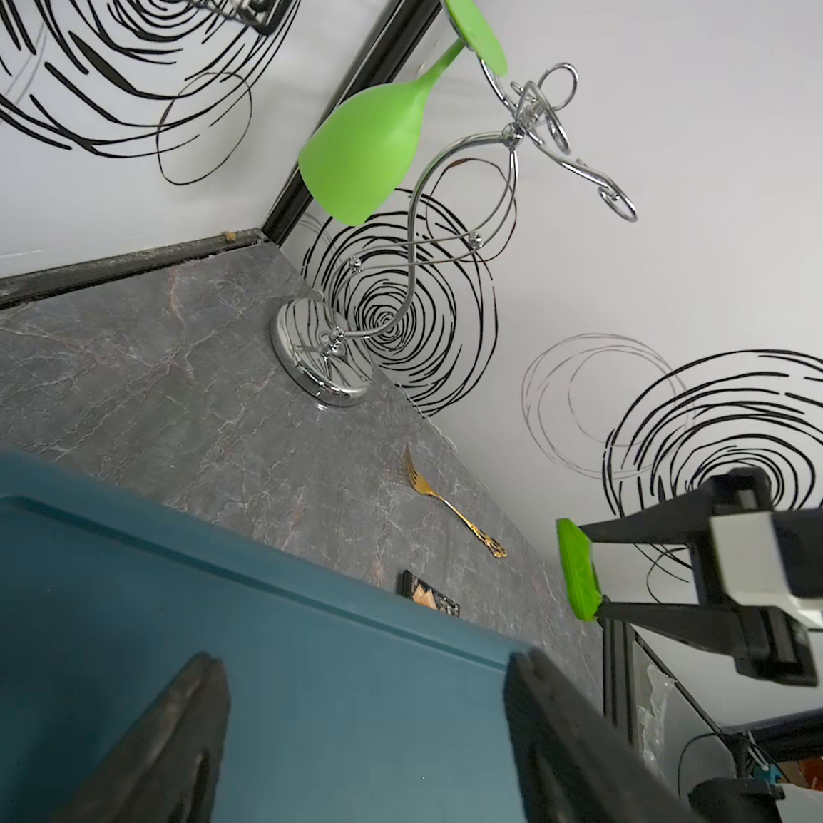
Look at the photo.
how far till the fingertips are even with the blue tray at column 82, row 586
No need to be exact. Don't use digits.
Eighteen millimetres.

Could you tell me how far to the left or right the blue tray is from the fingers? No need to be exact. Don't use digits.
Left sixty-six millimetres.

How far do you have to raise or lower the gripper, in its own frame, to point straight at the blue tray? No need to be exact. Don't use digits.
Up two millimetres.

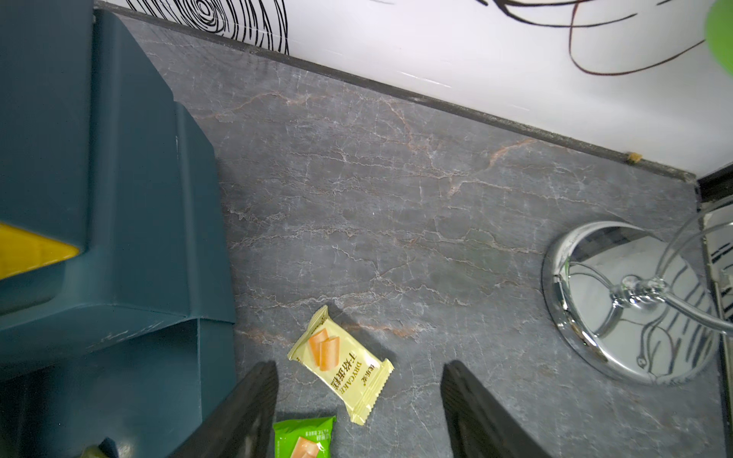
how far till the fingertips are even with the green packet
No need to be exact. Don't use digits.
Fifty-three millimetres.

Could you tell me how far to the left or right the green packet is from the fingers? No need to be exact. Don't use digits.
Left forty-eight millimetres.

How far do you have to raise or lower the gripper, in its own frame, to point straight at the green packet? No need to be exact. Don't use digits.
Down one hundred forty-seven millimetres.

